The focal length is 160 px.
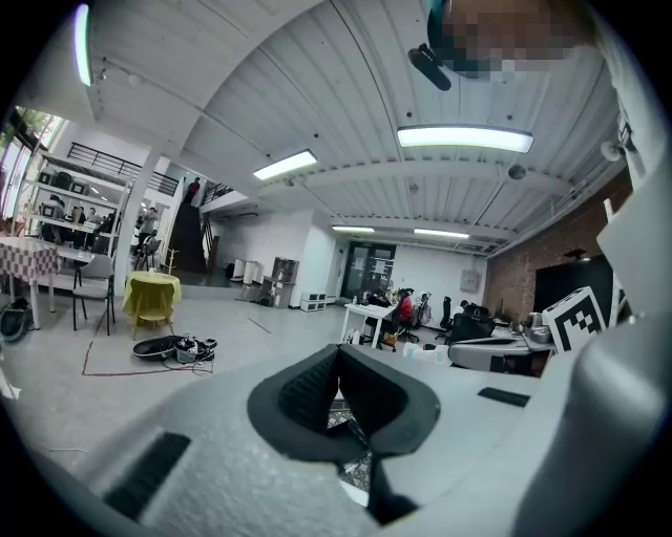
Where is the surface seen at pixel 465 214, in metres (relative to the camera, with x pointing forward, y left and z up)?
(2.688, -2.711, 1.119)

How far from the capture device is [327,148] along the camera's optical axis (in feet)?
6.392

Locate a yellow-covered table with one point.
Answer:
(150,296)

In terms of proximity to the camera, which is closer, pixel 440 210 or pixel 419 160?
pixel 419 160

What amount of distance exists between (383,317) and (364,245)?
12.509 ft

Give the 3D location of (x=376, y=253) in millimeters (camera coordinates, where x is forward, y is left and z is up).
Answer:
(5355, -1387, 499)

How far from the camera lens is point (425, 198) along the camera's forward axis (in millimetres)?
2643

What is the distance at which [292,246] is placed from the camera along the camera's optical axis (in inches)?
171.49

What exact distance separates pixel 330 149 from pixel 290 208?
9.212 ft

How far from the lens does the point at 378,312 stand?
2304 millimetres

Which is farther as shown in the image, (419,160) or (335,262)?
(335,262)

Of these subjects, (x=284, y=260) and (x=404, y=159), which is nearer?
(x=404, y=159)

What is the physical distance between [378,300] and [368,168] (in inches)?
93.41

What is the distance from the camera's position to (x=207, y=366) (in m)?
1.152

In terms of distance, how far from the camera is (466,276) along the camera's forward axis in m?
4.072

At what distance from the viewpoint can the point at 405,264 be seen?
4916 millimetres

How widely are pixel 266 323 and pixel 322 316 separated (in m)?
1.674

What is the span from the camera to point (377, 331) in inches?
80.90
